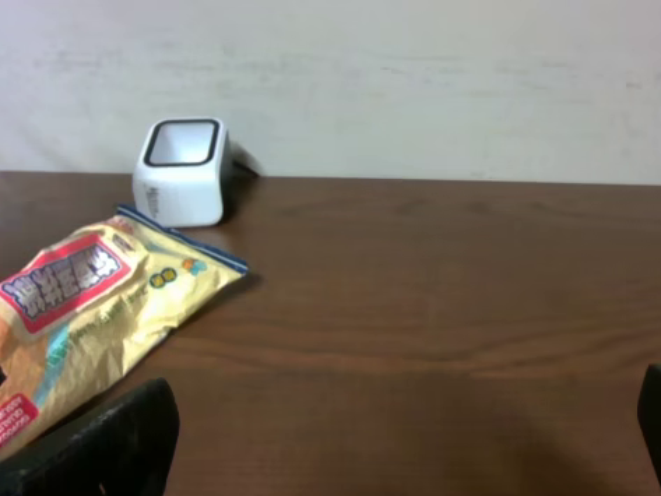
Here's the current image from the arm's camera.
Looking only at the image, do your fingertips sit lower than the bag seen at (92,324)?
Yes.

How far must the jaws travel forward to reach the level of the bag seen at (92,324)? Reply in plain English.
The bag: 17.6 centimetres.

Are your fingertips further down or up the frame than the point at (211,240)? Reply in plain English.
In the frame, the fingertips appear further down.

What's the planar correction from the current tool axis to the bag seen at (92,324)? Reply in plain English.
You'd move 20.2 centimetres left and 9.7 centimetres down.

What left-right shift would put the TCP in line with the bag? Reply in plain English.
Roughly 20.2 centimetres left.

